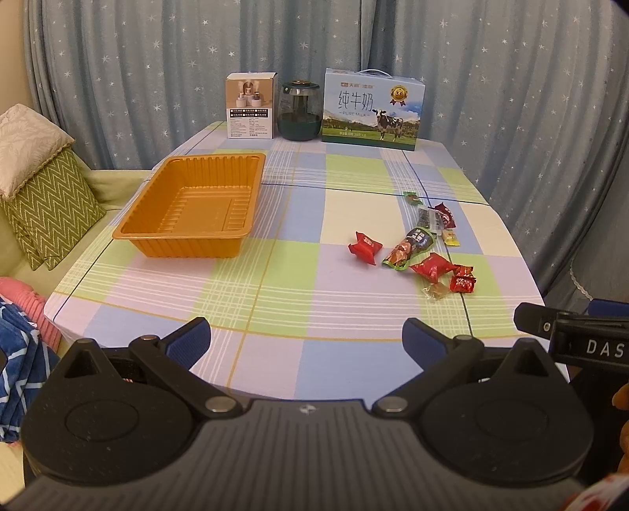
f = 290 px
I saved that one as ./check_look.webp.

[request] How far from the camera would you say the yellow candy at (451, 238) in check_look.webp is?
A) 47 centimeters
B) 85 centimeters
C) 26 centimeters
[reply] A)
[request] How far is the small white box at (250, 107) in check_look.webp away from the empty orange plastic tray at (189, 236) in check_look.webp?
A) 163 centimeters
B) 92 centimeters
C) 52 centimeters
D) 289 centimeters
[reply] C)
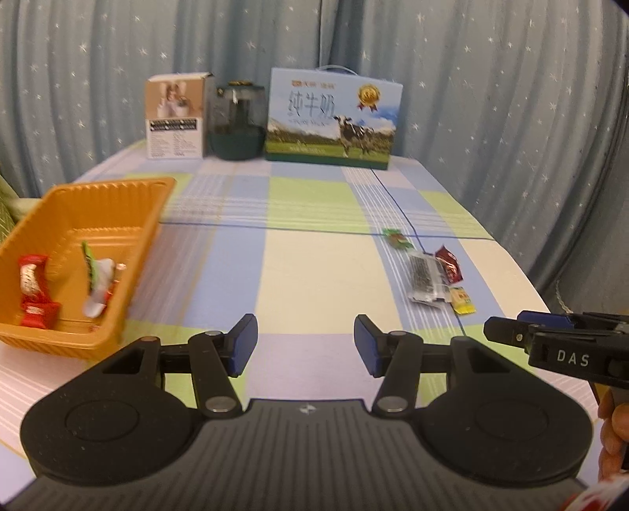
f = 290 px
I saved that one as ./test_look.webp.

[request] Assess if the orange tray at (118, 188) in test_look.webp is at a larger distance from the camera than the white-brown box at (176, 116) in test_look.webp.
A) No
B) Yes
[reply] A)
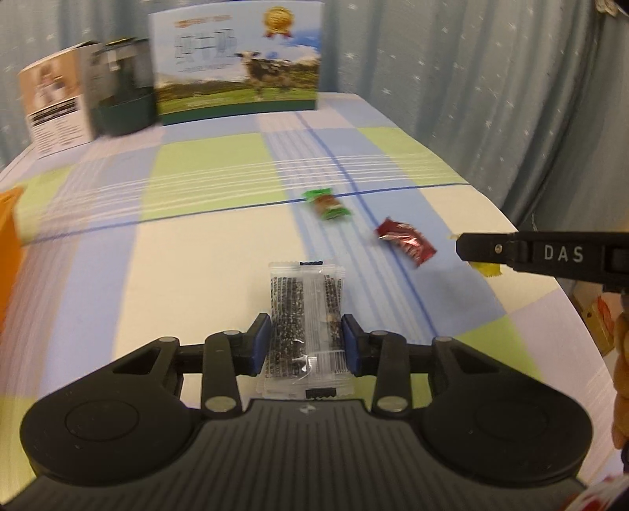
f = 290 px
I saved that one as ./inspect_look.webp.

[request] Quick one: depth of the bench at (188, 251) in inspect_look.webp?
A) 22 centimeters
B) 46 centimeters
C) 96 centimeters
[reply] A)
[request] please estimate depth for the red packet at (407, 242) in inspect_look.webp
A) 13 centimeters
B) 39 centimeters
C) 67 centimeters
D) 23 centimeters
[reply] D)
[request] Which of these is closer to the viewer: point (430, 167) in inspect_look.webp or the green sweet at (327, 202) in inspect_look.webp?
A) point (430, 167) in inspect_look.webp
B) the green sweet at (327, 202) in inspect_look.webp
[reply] B)
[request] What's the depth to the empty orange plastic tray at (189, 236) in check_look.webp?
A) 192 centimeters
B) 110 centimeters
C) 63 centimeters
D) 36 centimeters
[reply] D)
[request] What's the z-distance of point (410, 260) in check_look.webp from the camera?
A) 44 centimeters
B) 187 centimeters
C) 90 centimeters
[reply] A)
